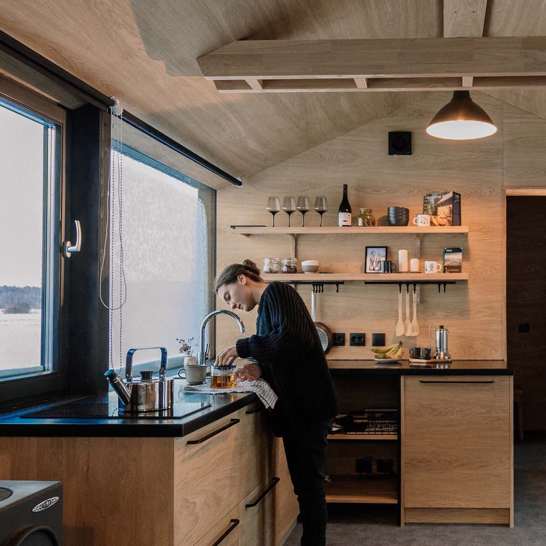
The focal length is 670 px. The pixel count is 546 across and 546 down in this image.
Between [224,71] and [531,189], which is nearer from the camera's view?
[224,71]

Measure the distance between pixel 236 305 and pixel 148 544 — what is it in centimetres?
139

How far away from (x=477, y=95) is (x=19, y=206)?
3117mm

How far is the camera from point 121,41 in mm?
2514

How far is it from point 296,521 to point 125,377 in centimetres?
179

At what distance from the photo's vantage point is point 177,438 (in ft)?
6.52

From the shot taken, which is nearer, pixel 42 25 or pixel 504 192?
pixel 42 25

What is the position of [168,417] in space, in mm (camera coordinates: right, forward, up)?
(-323, 2112, -454)

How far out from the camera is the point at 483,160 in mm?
4345

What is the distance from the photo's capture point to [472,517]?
366 cm

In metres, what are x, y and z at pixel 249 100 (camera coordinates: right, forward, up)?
(-0.11, 3.54, 0.90)

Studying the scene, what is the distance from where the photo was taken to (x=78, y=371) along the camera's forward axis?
109 inches

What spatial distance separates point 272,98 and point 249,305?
1184mm

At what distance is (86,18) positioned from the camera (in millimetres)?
2287

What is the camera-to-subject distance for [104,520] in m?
2.02

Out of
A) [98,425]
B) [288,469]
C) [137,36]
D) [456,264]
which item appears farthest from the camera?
[456,264]

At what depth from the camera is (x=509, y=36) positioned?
289cm

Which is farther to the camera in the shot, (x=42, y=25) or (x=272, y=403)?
(x=272, y=403)

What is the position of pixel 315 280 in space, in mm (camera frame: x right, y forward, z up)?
(289, 4394, -54)

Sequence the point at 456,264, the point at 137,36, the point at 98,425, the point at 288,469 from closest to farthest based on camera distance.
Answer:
the point at 98,425, the point at 137,36, the point at 288,469, the point at 456,264

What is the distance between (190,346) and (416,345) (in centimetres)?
147

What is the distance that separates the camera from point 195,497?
2140mm

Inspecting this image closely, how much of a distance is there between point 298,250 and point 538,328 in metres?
3.10
